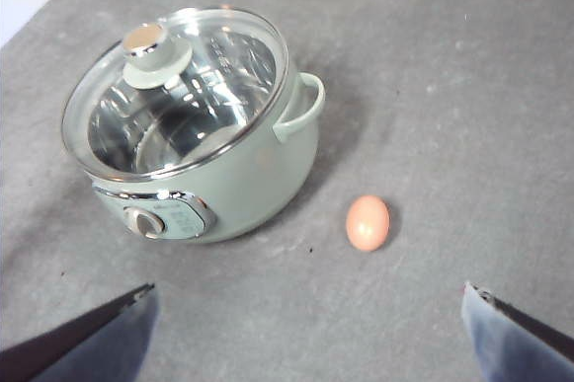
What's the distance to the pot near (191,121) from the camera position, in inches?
21.4 in.
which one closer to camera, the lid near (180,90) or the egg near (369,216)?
The egg.
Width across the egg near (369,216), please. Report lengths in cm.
4.2 cm.
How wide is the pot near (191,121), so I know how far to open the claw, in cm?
23.3 cm.
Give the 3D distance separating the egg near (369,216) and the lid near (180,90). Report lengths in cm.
26.9 cm.
